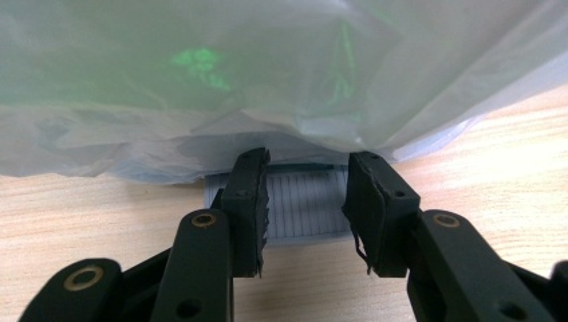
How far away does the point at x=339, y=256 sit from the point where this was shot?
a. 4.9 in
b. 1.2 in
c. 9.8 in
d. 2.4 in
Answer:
a
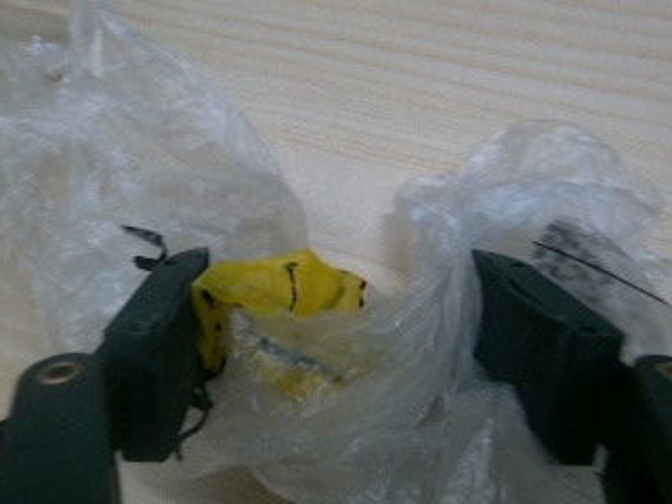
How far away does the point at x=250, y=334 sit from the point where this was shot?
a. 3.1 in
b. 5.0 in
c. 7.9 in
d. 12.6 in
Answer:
a
